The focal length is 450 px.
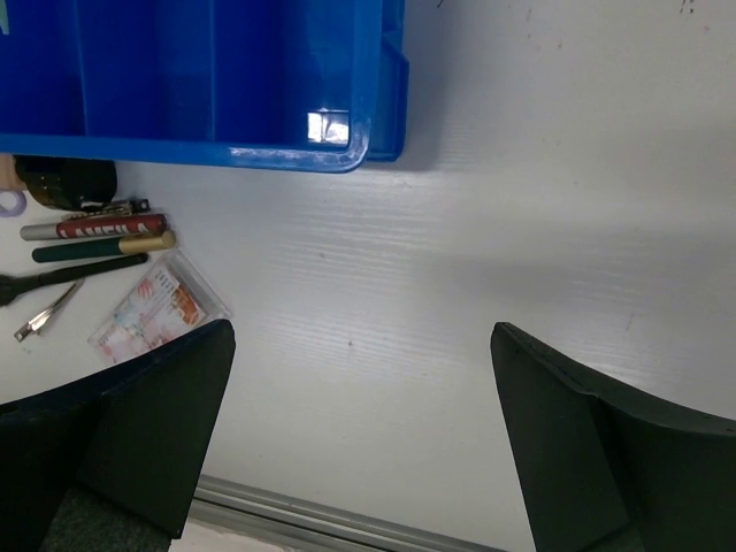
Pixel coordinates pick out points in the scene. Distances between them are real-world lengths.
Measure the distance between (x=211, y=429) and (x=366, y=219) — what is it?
0.17 metres

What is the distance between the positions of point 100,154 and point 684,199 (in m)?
0.30

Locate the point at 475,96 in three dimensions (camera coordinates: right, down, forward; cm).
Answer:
(5.3, -9.7, 24.7)

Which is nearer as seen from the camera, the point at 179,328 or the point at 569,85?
the point at 569,85

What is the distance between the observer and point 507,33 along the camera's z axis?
0.23 metres

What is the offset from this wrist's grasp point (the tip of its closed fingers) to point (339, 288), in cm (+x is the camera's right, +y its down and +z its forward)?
(-1.9, -0.9, 14.7)

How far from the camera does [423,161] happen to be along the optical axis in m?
0.26

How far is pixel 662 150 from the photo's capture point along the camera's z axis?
0.23 meters

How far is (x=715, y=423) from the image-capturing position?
0.227 feet

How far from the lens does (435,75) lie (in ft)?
0.82

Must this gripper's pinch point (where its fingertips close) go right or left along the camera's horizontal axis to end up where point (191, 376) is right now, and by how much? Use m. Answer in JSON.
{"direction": "left", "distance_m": 0.043}

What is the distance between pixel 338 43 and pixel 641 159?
178 mm

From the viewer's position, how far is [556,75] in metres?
0.23

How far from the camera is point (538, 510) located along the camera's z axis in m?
0.11

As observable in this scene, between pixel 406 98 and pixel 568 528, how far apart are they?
22.1cm

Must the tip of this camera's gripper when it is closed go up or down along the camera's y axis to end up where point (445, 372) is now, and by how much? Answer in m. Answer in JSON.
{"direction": "down", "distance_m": 0.044}

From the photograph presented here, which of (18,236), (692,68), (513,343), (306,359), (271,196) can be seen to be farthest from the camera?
(18,236)

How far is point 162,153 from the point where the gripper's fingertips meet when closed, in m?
0.14

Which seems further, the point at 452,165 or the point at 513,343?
the point at 452,165

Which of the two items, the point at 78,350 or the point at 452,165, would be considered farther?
the point at 78,350

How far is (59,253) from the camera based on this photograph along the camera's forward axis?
347mm

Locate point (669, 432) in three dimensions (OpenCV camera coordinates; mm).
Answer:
(39, 22, 60)

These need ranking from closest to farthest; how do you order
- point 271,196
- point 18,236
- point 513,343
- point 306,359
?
point 513,343
point 271,196
point 306,359
point 18,236

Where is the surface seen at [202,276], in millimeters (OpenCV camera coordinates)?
(-127, 3, 325)

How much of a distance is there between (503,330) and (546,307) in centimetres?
13.6

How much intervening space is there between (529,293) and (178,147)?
0.20m

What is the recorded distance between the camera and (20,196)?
0.36 metres
